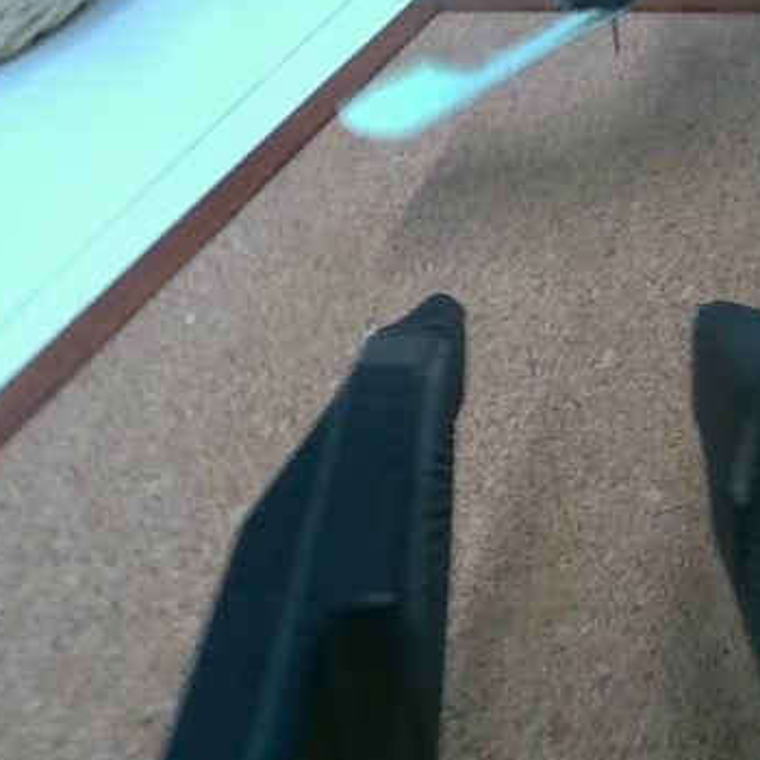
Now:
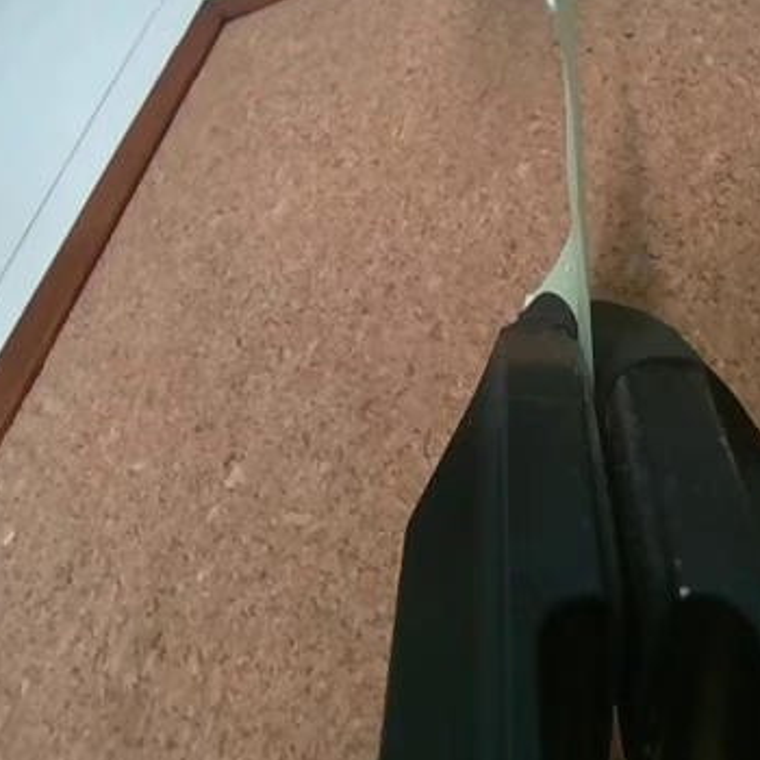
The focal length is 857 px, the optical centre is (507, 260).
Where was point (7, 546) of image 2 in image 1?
[189, 324]
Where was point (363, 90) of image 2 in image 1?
[537, 105]
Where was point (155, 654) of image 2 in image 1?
[288, 421]
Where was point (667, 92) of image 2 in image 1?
[753, 189]
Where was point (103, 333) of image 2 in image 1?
[290, 207]
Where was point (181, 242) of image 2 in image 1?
[366, 164]
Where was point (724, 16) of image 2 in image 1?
out of view
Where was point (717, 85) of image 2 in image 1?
out of view
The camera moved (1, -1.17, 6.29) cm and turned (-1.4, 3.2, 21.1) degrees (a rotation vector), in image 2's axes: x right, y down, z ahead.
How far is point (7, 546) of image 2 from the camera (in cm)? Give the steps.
Match in image 1: (189, 324)
Lens distortion: too large to triangulate
Depth ≈ 16.7 cm
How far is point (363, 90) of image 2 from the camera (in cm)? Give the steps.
Match in image 1: (537, 105)
Lens distortion: small
With the camera's turn undone = (537, 105) rotated by (1.4, -3.2, -21.1) degrees = (428, 92)
Parallax in x = 428 − 363 = 65 px
Pixels from centre = 428 − 507 = -79 px
Depth = (focal length × move right − pixels from centre × move ahead) / parallax = (857 × 1 − (-79) × 6.29) / 65 = (857 − (-496.91)) / 65 = 1353.91 / 65 = 20.8 cm
